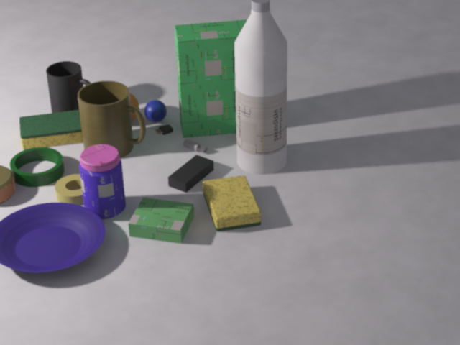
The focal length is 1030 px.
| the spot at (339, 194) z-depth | 1.75 m |
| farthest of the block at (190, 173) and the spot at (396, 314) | The block at (190, 173) |
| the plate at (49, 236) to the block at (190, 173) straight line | 0.27 m |
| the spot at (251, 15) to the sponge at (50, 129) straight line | 0.46 m |
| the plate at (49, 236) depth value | 1.66 m |
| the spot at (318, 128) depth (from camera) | 1.93 m |
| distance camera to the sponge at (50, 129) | 1.89 m |
